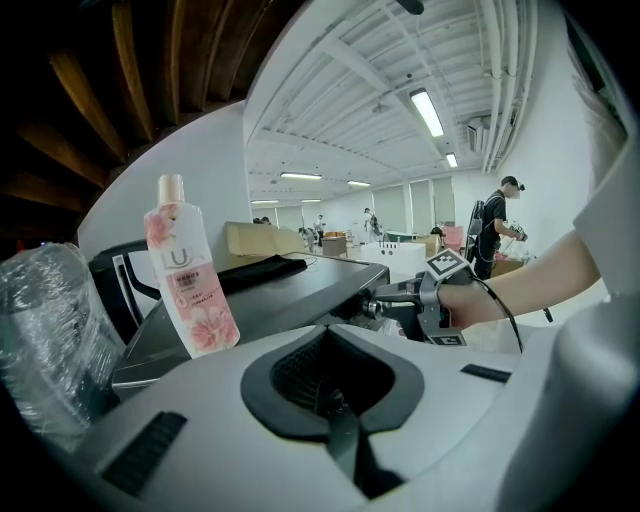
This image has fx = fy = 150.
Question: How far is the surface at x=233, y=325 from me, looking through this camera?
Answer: About 171 millimetres.

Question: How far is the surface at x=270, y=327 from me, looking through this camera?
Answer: About 199 millimetres.

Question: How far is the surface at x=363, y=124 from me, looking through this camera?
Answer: About 2011 millimetres.

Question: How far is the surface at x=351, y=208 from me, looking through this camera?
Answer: About 5166 millimetres.

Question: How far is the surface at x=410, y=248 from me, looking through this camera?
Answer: About 2977 millimetres.

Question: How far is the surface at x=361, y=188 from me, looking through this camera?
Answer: About 4935 millimetres.

